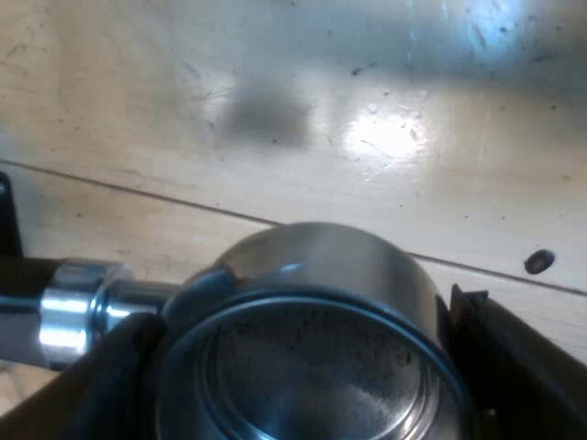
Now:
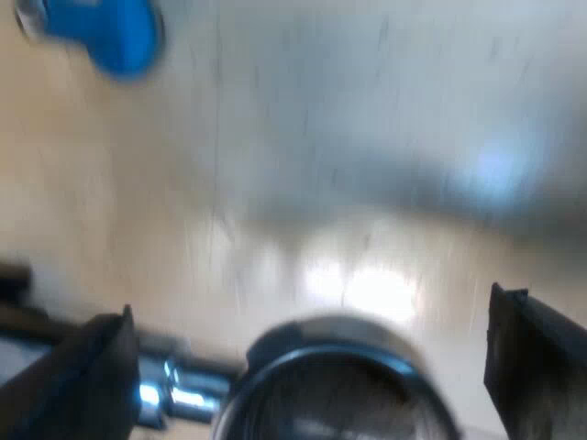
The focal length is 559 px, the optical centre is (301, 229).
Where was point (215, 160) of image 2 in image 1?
out of view
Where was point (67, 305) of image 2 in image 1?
[33, 174]
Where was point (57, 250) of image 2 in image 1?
[9, 113]
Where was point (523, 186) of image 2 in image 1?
out of view
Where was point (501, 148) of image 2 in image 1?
out of view
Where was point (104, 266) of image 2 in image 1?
[62, 127]
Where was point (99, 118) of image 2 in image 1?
out of view
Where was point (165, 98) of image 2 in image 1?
out of view
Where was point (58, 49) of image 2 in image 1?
out of view
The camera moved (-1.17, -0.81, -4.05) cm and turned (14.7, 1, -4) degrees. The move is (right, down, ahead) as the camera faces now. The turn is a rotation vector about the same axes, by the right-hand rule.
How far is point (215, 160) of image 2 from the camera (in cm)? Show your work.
In image 1: out of view, so can't triangulate
Estimated depth: about 32.1 cm
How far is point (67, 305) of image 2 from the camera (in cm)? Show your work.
In image 1: (33, 174)
Lens distortion: small
With the camera's turn undone = (33, 174) rotated by (-14.7, -1, 4) degrees = (19, 299)
Disparity in x = 19 - 67 = -48 px
Pixels from centre = 19 - 301 = -282 px
Depth = (focal length * move right - pixels from centre * move ahead) / disparity = (559 * (-1.17) - (-282) * (-4.05)) / (-48) = (-654.03 - 1142.1) / (-48) = -1796.13 / (-48) = 37.4 cm
